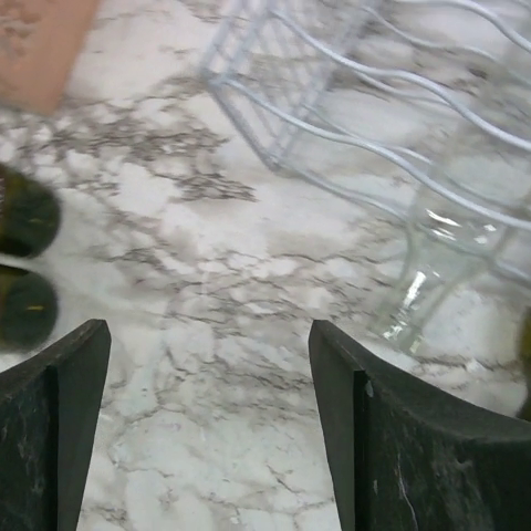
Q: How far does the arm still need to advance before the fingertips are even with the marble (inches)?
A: Looks like 6.6 inches.
